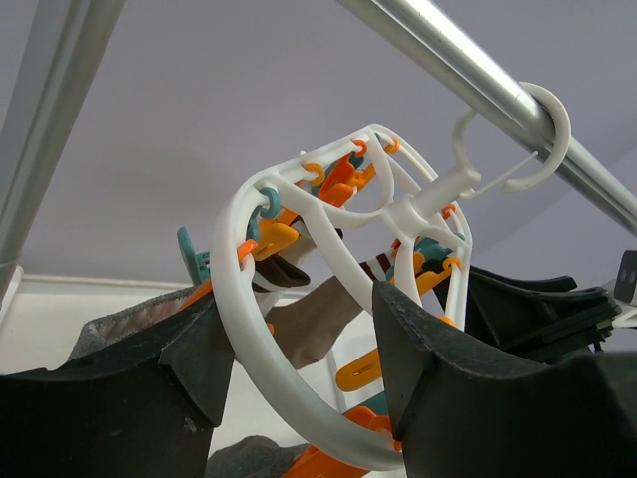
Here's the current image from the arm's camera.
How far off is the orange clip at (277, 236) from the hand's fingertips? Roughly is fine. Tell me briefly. Right now, the orange clip at (277, 236) is 27 mm from the gripper tips.
